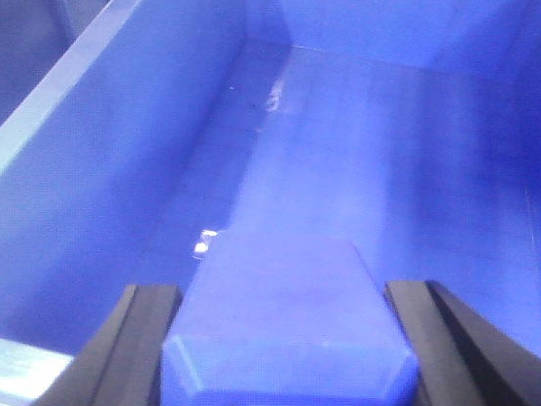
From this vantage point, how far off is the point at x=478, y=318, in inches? I'd say 3.6 in.
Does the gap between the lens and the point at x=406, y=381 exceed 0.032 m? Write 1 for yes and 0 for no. 1
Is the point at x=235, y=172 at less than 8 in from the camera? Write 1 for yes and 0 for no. 0
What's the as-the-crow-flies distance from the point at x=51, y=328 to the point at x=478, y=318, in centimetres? Approximately 25.5 cm.
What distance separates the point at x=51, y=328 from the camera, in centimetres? Roughly 28.2 cm.
